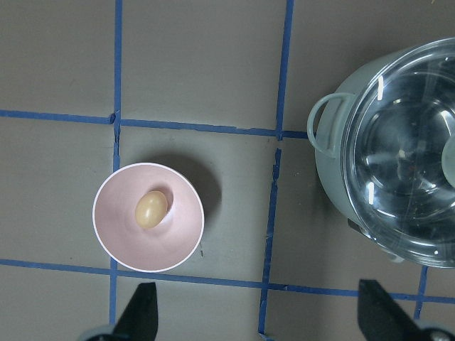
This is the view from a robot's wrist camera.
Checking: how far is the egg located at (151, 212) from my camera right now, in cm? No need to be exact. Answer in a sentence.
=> The range from the camera to the egg located at (151, 212) is 47 cm.
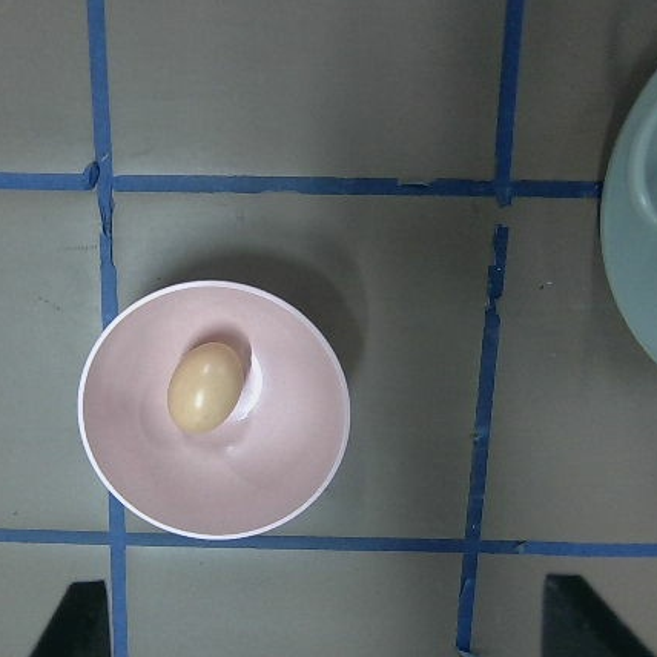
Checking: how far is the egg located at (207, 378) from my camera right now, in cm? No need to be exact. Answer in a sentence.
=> The range from the camera to the egg located at (207, 378) is 43 cm.
